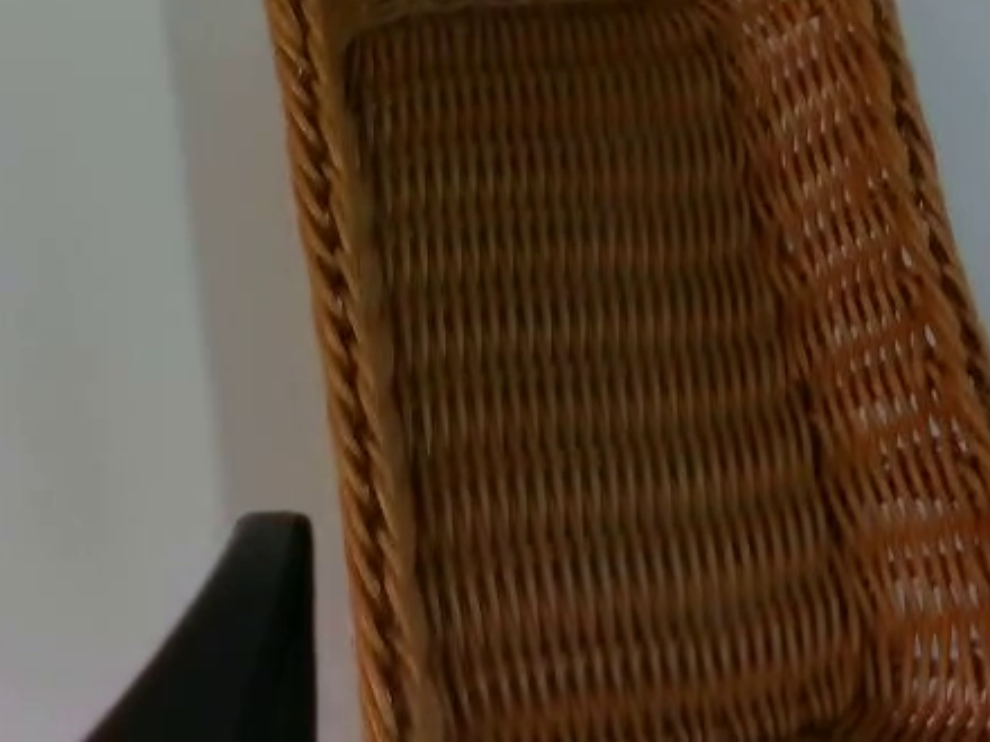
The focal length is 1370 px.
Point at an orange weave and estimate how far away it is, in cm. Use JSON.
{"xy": [682, 482], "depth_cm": 39.9}
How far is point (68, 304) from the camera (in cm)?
40.9
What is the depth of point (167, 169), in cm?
43.0
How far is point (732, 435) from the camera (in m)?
0.411
